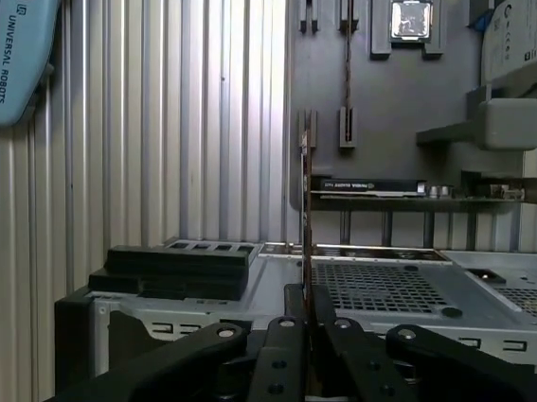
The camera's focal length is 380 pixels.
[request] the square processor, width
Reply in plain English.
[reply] Just about 3.4cm.
